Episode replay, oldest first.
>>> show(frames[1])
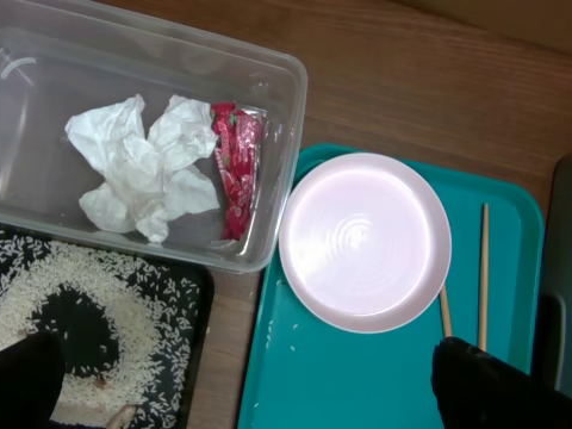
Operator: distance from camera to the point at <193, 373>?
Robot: The camera is 37.6 cm from the point at <193, 373>.
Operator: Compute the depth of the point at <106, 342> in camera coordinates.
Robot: It's roughly 36.3 cm from the lens.
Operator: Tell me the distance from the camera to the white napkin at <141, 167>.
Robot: Roughly 34.7 cm.
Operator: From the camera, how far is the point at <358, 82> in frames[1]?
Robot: 45.2 cm.
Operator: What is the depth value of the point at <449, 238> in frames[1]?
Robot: It's 42.9 cm away.
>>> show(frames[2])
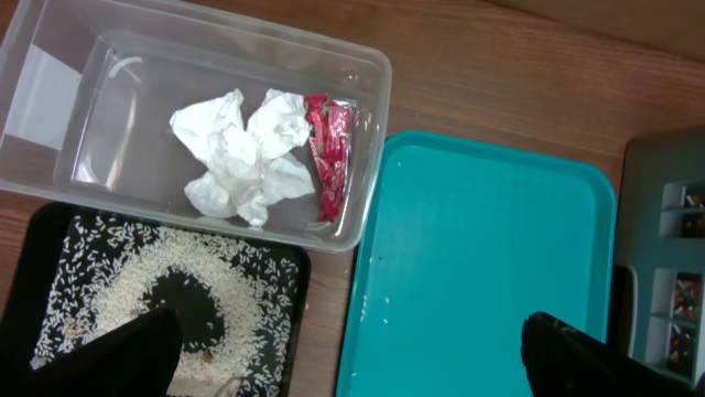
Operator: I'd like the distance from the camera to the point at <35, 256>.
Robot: Close to 35.7 cm.
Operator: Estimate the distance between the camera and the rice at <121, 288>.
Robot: That's 37.0 cm.
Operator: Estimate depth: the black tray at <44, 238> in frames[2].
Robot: About 36.1 cm from the camera.
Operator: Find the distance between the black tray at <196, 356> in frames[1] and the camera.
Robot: 37.8 cm.
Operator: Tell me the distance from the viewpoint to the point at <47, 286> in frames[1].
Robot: Somewhere near 35.6 cm.
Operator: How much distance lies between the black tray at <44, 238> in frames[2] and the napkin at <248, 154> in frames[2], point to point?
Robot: My estimate is 22.6 cm.
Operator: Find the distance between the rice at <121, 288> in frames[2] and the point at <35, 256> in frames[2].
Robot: Close to 8.7 cm.
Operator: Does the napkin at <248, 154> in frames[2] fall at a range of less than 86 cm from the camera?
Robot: yep
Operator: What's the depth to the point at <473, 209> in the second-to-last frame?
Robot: It's 46.2 cm away.
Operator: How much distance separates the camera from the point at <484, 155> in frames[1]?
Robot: Looks like 47.6 cm.
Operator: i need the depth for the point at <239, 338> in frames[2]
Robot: About 37.9 cm.
